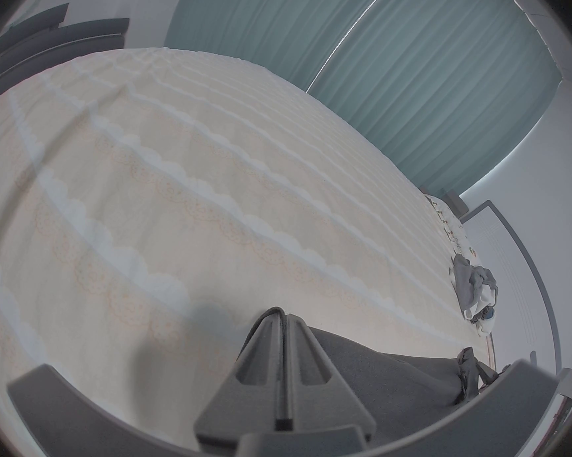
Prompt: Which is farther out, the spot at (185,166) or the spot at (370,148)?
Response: The spot at (370,148)

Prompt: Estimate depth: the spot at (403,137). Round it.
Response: 1.15 m

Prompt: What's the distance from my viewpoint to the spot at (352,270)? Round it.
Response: 0.17 m

